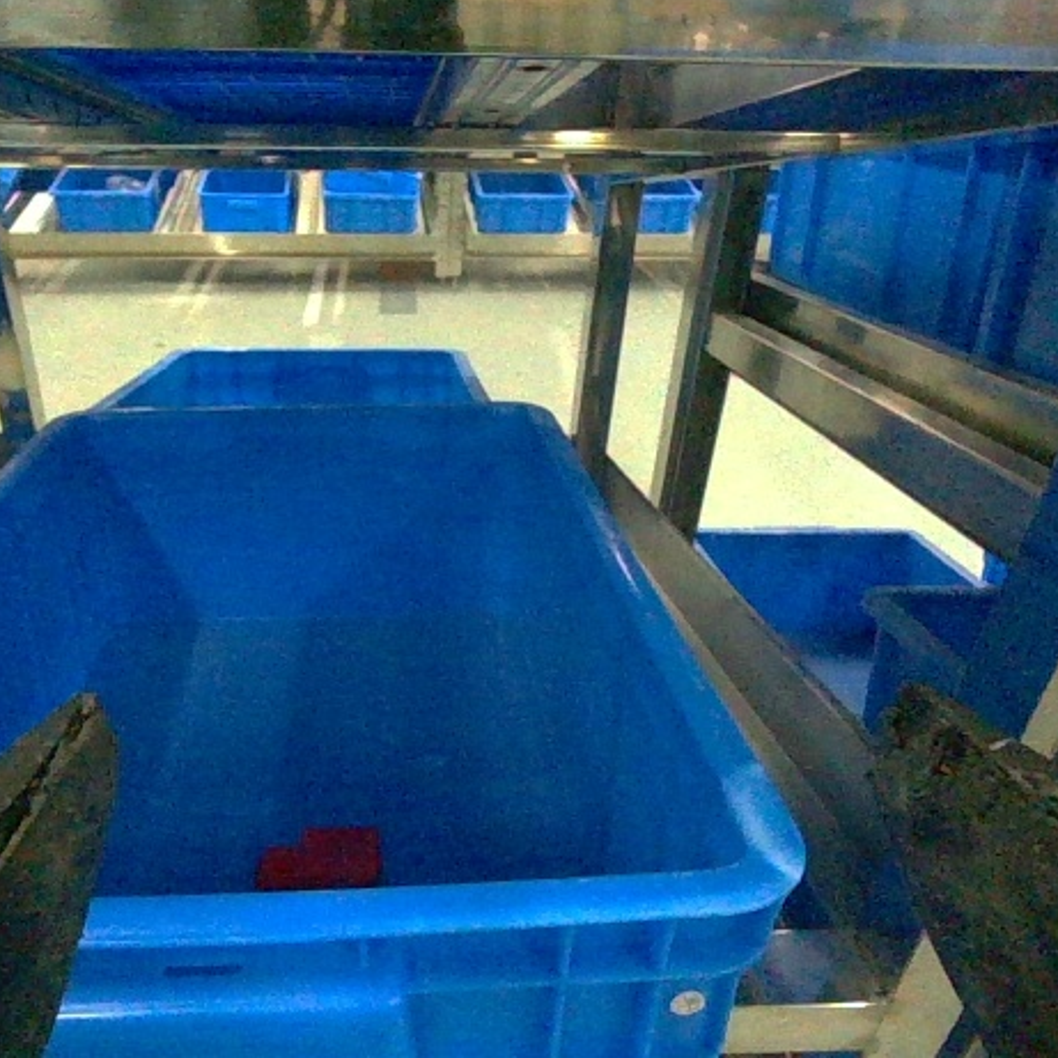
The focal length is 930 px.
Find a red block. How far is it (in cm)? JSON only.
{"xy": [320, 859], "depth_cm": 43.5}
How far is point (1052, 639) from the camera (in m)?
0.32
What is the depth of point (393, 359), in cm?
106.8
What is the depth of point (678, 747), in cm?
31.3
